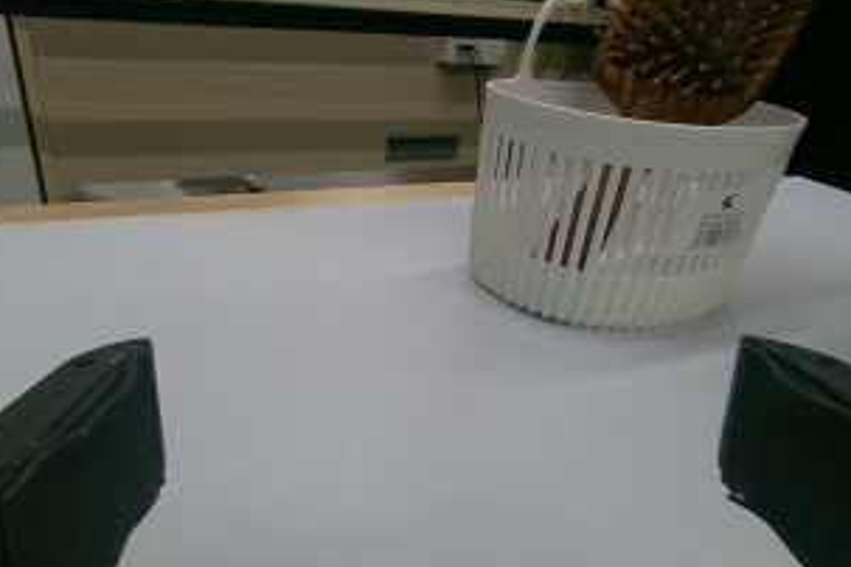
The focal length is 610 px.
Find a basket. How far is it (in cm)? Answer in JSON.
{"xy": [619, 203], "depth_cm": 26.6}
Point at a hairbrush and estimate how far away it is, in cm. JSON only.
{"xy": [695, 49], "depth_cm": 28.3}
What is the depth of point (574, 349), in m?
0.284
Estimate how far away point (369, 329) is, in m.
0.285
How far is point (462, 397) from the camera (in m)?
0.244
